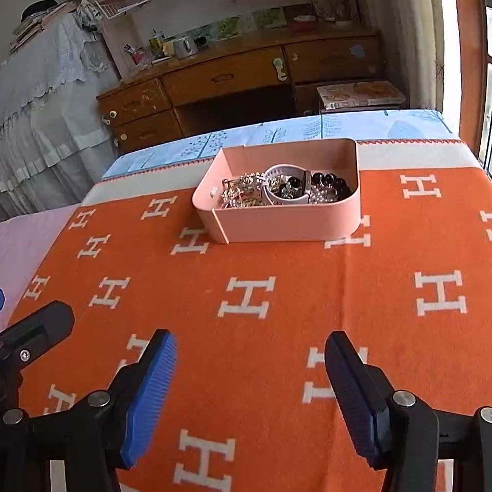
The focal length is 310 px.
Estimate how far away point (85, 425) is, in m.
0.063
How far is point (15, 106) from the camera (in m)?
1.318
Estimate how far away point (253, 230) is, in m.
0.346
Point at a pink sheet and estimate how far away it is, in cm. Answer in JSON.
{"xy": [3, 255], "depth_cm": 85.6}
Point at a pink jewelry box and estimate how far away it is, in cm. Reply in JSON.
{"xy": [336, 221], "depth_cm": 30.8}
